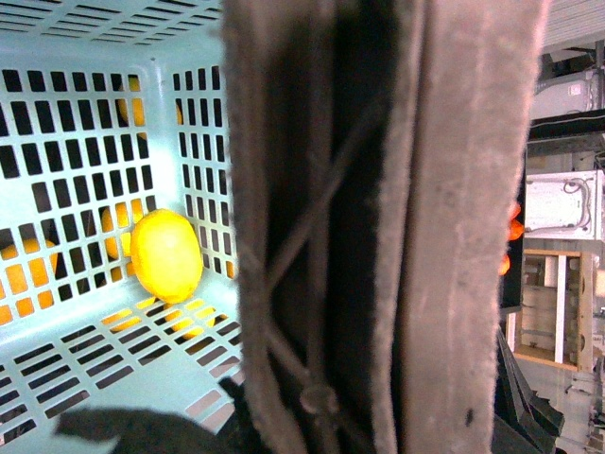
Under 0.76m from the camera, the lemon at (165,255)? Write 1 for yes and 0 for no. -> 1
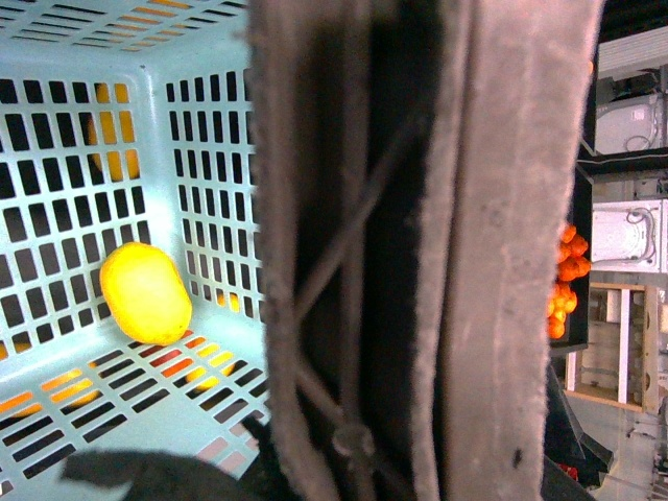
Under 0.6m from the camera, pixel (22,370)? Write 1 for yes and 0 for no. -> 1
